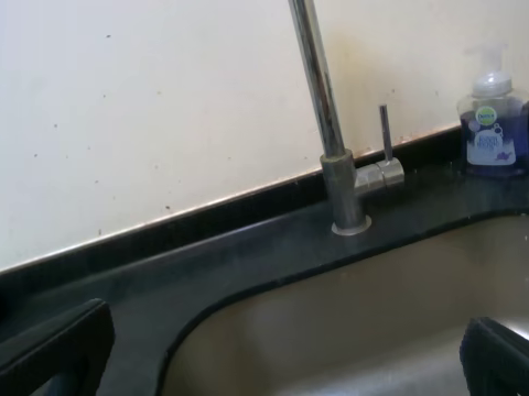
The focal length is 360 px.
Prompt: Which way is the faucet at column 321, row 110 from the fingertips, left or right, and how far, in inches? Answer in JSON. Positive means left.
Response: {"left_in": -1.1}

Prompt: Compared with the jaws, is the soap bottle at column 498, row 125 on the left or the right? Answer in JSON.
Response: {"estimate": "right"}

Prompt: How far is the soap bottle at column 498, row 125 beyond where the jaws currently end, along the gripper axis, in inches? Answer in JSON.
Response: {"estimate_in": 13.2}

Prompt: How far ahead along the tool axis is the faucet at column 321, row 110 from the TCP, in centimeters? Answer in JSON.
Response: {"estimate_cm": 29.9}

